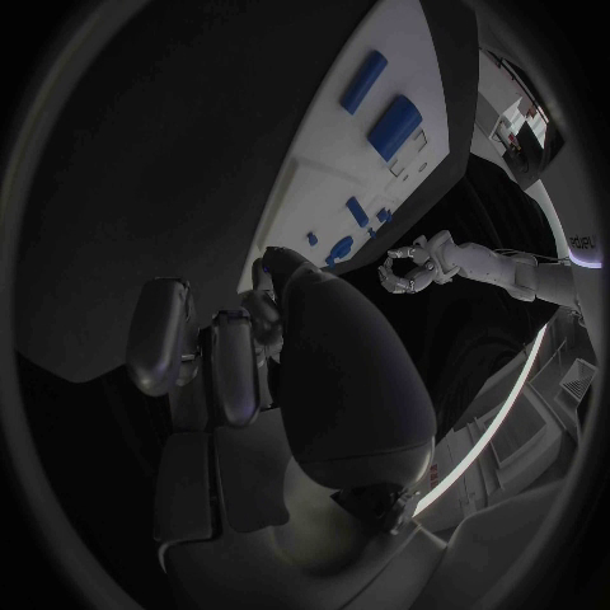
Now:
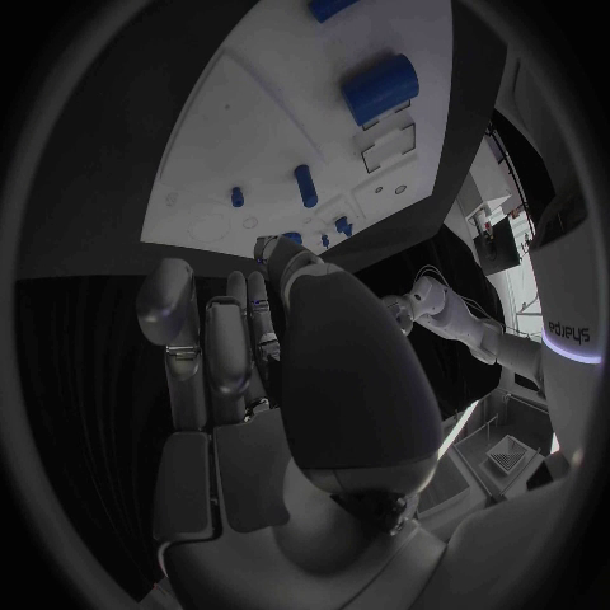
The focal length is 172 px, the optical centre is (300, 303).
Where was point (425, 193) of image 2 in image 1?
[443, 155]
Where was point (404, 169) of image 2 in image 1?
[422, 154]
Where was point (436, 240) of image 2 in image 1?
[469, 174]
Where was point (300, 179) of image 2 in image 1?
[351, 207]
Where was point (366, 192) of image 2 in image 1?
[396, 184]
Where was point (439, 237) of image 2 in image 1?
[470, 169]
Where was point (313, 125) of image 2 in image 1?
[353, 170]
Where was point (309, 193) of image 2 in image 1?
[362, 218]
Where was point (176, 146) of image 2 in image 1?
[270, 228]
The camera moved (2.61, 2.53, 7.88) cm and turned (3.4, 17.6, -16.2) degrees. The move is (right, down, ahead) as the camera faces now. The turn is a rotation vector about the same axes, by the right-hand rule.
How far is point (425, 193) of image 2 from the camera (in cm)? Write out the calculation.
In image 1: (443, 155)
Lens distortion: too large to triangulate
Estimated depth ≈ 27.2 cm
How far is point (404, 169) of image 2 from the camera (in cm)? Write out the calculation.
In image 1: (422, 154)
Lens distortion: too large to triangulate
Estimated depth ≈ 19.5 cm
